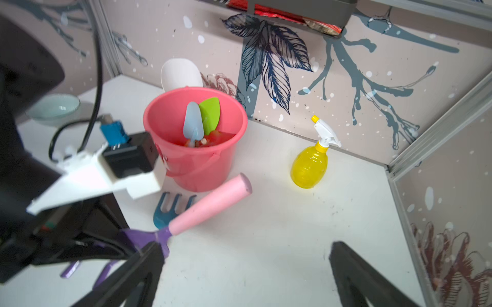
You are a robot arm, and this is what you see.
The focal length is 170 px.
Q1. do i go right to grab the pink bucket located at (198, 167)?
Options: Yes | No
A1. No

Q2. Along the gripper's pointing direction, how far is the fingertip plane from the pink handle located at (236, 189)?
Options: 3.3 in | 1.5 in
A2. 3.3 in

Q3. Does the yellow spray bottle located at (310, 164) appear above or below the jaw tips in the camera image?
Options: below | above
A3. above

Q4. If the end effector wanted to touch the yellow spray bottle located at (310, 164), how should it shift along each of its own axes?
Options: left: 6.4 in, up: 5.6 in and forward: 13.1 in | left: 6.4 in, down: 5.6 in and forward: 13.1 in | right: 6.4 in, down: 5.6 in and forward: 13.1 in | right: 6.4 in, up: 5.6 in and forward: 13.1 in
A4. right: 6.4 in, down: 5.6 in and forward: 13.1 in

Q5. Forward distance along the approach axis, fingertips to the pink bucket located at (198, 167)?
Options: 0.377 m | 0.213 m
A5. 0.213 m

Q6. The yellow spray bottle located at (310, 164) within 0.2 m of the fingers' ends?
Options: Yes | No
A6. No

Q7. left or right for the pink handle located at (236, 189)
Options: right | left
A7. left

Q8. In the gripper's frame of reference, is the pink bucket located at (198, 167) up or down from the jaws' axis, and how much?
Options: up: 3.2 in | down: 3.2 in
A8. down: 3.2 in

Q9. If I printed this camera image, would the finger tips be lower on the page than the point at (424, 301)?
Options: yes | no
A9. no

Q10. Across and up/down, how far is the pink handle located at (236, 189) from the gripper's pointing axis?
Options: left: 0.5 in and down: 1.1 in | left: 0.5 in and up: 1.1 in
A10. left: 0.5 in and down: 1.1 in

